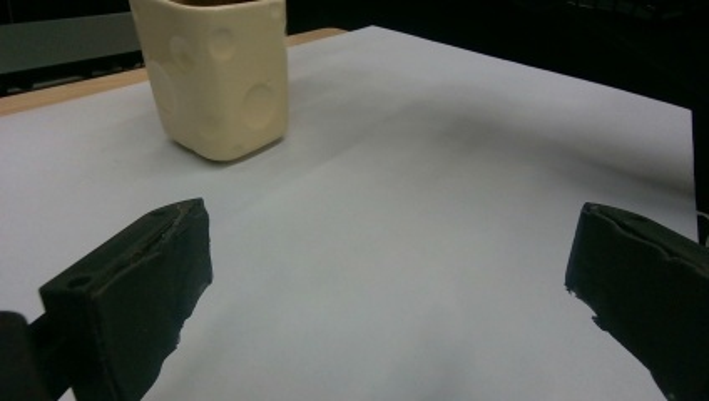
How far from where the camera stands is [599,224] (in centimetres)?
7.9

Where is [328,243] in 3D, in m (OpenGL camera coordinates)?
(-0.016, -0.026, -0.223)

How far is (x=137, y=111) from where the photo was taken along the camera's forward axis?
1.114ft

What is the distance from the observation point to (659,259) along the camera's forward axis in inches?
2.63

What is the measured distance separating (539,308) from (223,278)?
173 mm

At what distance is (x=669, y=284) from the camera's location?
65 mm

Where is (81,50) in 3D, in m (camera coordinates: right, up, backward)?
(-1.138, 0.625, -1.496)

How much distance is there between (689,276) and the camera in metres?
0.063

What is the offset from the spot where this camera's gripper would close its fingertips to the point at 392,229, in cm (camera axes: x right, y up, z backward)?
(1.5, -1.7, -12.7)

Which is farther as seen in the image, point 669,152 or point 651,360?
point 669,152

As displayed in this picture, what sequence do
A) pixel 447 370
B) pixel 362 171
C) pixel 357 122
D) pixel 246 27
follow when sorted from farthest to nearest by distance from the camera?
pixel 357 122
pixel 362 171
pixel 246 27
pixel 447 370

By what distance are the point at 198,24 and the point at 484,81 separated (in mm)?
382

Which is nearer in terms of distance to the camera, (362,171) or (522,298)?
(522,298)

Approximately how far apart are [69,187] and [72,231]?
0.160 feet

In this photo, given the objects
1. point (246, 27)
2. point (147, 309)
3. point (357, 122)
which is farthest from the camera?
point (357, 122)

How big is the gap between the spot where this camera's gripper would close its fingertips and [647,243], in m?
0.063

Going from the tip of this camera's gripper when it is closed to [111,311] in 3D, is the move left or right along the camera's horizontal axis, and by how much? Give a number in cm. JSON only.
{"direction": "left", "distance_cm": 4.7}

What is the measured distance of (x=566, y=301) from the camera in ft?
0.667

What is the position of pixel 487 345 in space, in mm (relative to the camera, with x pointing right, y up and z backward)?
(65, -71, -178)

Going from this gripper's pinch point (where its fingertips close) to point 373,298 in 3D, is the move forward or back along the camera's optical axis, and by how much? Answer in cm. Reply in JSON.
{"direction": "forward", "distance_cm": 8.3}

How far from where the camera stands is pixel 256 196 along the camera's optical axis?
25.4cm

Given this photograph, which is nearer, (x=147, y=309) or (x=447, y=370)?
(x=147, y=309)

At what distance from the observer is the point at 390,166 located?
0.299 m

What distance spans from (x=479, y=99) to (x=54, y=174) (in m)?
0.414

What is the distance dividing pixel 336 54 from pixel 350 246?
1.256 ft

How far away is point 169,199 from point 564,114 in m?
0.418

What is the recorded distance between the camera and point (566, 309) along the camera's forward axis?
19.9 cm
